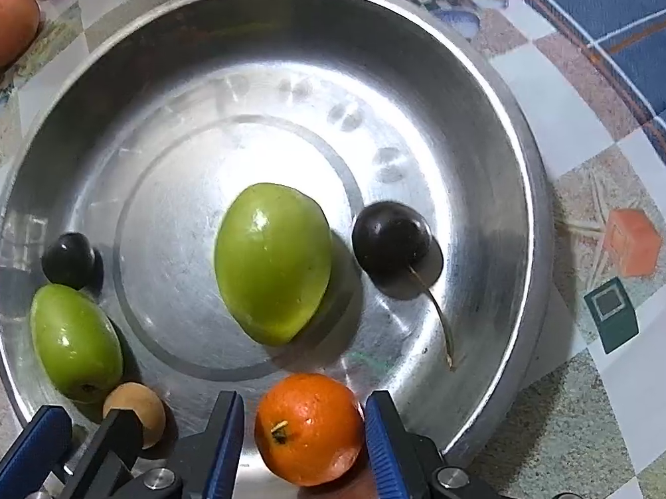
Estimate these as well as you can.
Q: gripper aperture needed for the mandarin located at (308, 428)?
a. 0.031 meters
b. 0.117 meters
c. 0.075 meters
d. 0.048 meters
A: a. 0.031 meters
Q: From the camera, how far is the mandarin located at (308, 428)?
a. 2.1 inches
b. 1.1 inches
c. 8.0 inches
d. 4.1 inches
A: d. 4.1 inches
